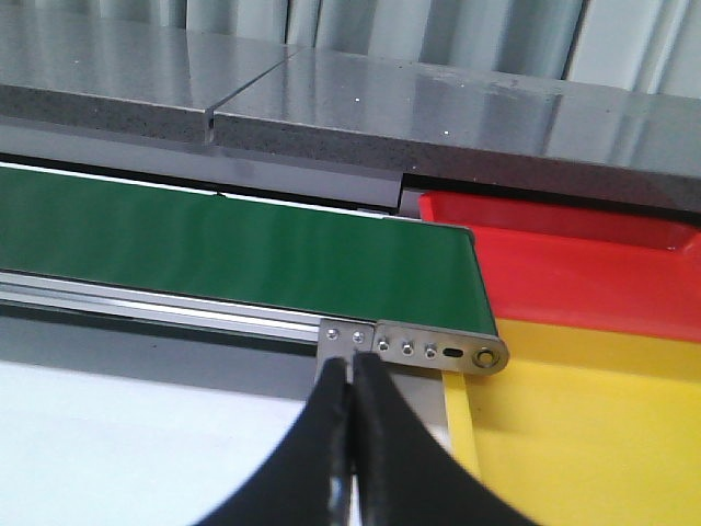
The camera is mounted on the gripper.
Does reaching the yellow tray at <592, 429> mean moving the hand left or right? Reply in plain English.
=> The yellow tray at <592, 429> is positioned to the gripper's right.
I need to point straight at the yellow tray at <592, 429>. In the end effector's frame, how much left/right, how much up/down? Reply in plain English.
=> The alignment correction needed for the yellow tray at <592, 429> in the tool frame is 16 centimeters to the right and 16 centimeters down.
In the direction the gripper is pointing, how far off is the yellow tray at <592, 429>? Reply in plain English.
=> Along the tool axis, the yellow tray at <592, 429> sits beyond the tool tip by 20 centimeters.
